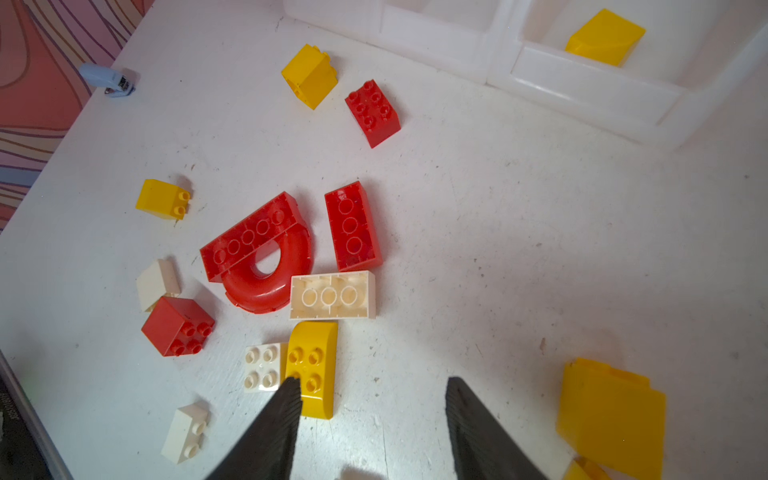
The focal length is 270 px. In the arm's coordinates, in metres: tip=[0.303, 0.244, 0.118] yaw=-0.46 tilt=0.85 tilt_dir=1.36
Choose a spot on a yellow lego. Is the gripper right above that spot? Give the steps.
Yellow lego: at (612, 409)
Where the gripper would land: (412, 368)
Offset right in the image ~ 0.105 m
Offset up in the image ~ -0.012 m
Image right, in the arm's axes = (cos(yaw), sin(yaw)) = (cos(-0.46), sin(-0.46)) = (0.896, -0.444)
Image up, in the arm's axes = (-sin(yaw), cos(yaw)) = (0.444, 0.896)
Move = offset right * image right + offset up * image up = 0.105 * (0.896, -0.444) + (-0.012) * (0.444, 0.896) = (0.089, -0.057) m
Target = tip + move = (0.303, 0.244) + (0.089, -0.057) = (0.392, 0.187) m
Length of the move = sqrt(0.089**2 + (-0.057)**2) = 0.106 m
Lined up (within 0.02 m)? 0.106 >= 0.02, so no
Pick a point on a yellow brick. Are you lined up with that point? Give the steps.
Yellow brick: at (606, 39)
Where the gripper would land: (412, 368)
Offset right in the image ~ 0.147 m
Offset up in the image ~ 0.198 m
Image right, in the arm's axes = (cos(yaw), sin(yaw)) = (cos(-0.46), sin(-0.46)) = (0.896, -0.444)
Image up, in the arm's axes = (-sin(yaw), cos(yaw)) = (0.444, 0.896)
Move = offset right * image right + offset up * image up = 0.147 * (0.896, -0.444) + 0.198 * (0.444, 0.896) = (0.220, 0.112) m
Target = tip + move = (0.303, 0.244) + (0.220, 0.112) = (0.523, 0.356) m
Length of the move = sqrt(0.220**2 + 0.112**2) = 0.247 m
Lined up (within 0.02 m)? 0.247 >= 0.02, so no
